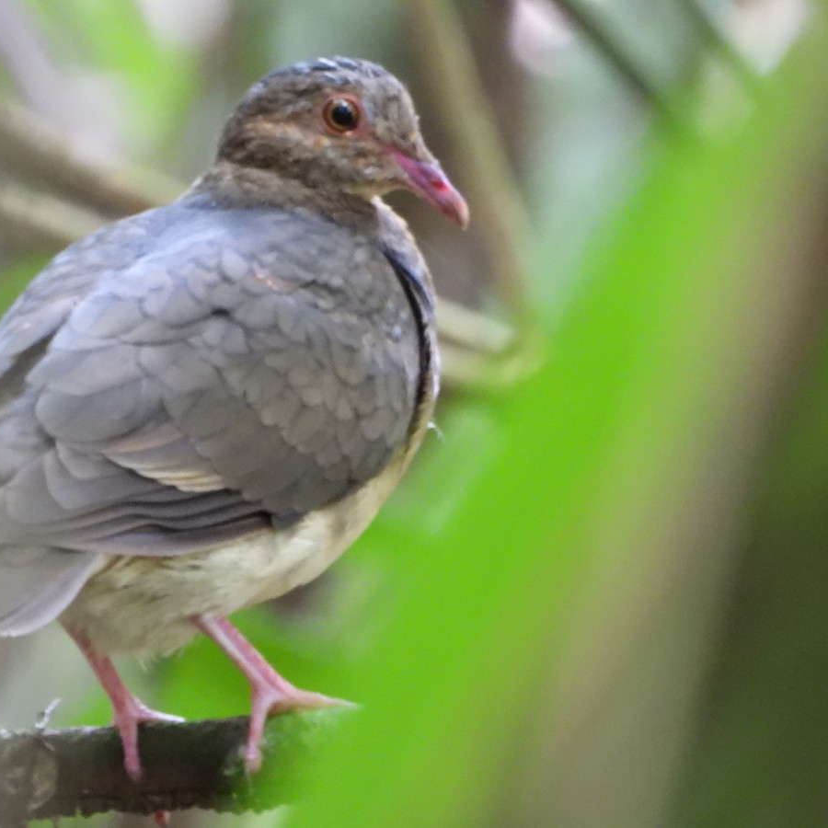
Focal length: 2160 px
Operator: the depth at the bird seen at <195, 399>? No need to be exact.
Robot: Close to 59 centimetres.
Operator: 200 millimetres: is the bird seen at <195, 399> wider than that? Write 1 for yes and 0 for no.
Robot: 0
